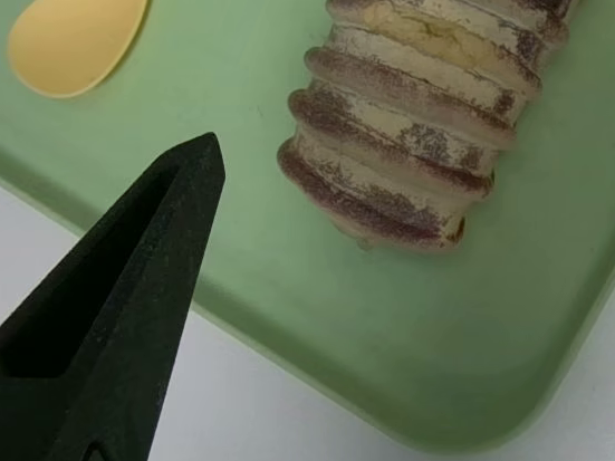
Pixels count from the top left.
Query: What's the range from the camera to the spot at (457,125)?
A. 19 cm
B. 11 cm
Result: A
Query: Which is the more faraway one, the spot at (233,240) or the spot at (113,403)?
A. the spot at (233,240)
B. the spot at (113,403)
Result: A
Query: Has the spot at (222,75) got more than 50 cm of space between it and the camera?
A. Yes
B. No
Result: B
